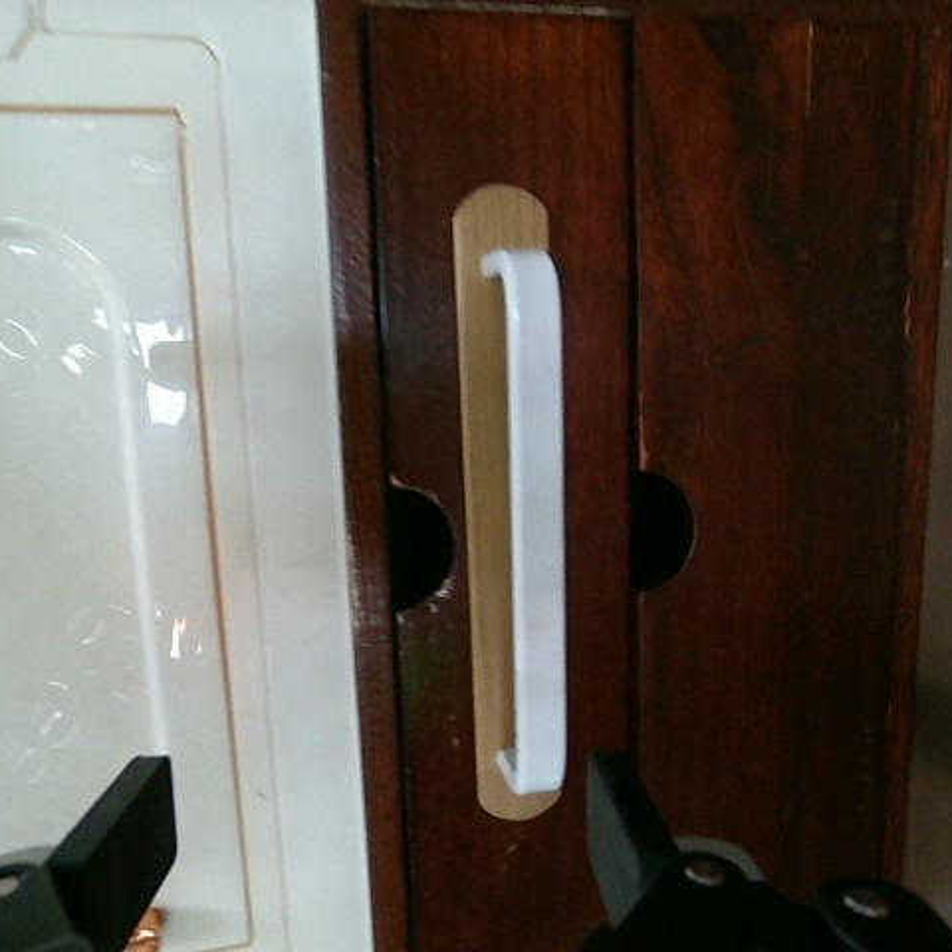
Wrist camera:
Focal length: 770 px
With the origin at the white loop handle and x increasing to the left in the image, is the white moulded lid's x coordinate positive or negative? positive
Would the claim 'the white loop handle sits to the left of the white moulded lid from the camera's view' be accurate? no
